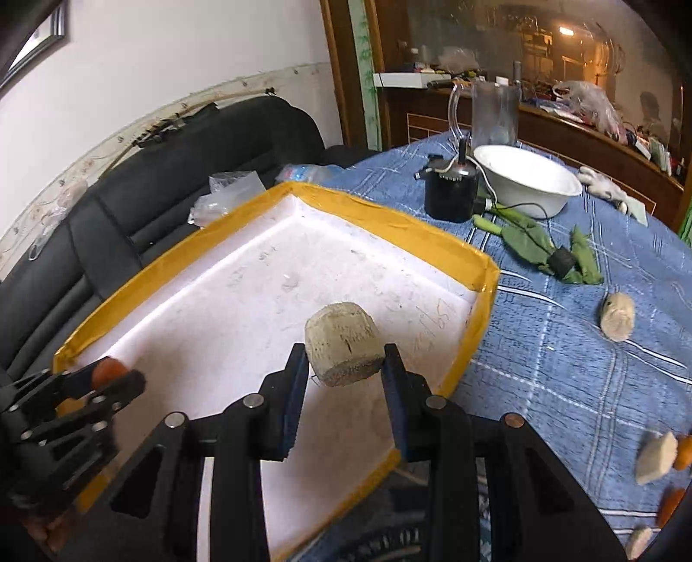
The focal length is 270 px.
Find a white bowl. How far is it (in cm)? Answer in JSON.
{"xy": [526, 177], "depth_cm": 27.8}
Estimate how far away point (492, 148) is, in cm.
28.9
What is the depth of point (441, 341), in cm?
16.8
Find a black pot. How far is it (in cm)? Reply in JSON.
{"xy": [452, 190], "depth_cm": 23.6}
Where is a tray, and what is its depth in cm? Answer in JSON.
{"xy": [242, 303], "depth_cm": 21.0}
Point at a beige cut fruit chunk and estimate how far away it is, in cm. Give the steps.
Position in the image: (344, 342)
Endpoints: (308, 356), (378, 330)
Size in pixels = sqrt((378 - 308)^2 + (356 - 330)^2) = 75 px
True size ≈ 3.2 cm
Distance from the camera = focal length * true size / size in pixels = 270 * 3.2 / 75 = 11.5 cm
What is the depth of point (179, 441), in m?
0.05
